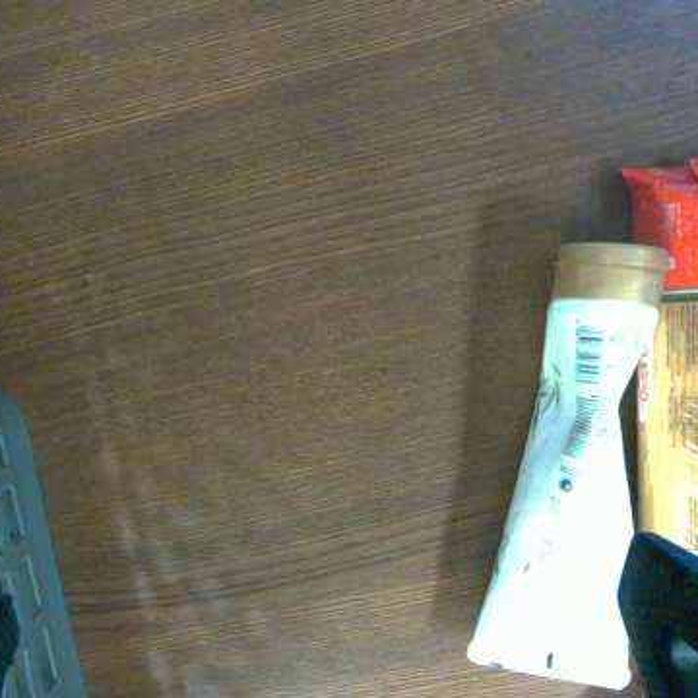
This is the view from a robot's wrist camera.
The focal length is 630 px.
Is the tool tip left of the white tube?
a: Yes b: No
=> a: Yes
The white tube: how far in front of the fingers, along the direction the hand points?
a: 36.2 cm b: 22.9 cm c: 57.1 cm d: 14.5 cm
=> d: 14.5 cm
